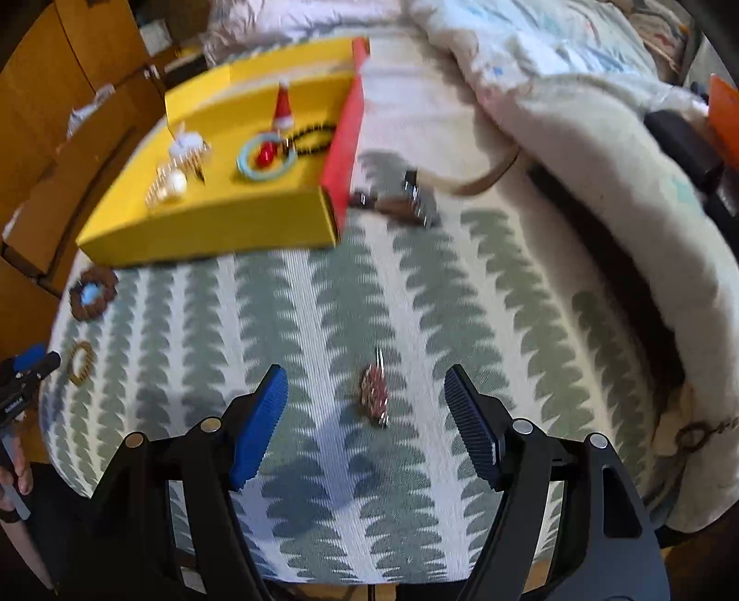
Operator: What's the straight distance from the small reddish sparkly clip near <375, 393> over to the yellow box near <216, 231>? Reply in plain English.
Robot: I'd say 6.5 inches.
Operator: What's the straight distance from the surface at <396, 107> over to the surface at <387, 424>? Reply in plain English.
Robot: I'd say 14.3 inches.
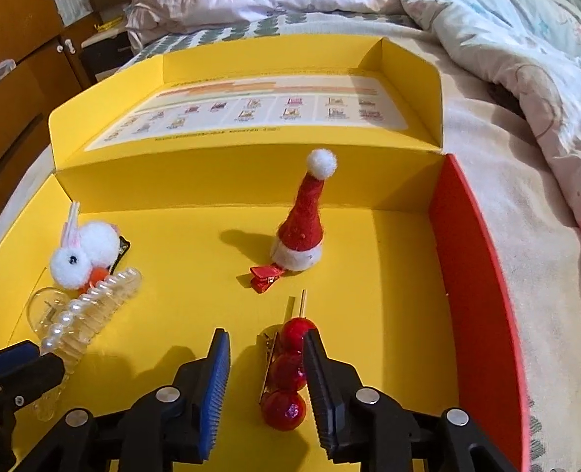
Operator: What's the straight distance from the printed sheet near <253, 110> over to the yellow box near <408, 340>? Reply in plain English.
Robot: I'd say 8.2 inches.
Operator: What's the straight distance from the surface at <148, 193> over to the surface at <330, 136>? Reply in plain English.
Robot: I'd say 5.8 inches.
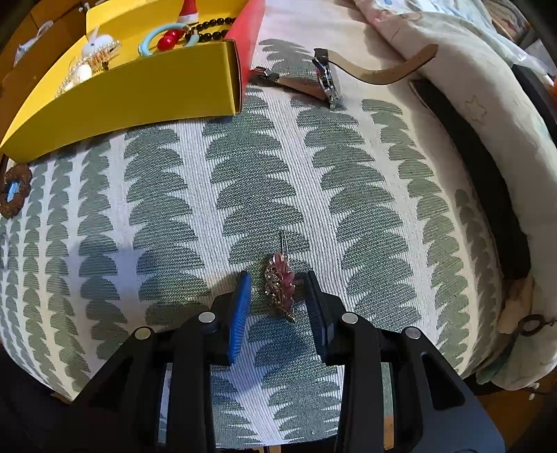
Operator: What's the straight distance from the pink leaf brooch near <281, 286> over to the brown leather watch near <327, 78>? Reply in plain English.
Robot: I'd say 5.4 inches.
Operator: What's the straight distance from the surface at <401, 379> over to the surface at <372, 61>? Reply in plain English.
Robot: I'd say 11.2 inches.
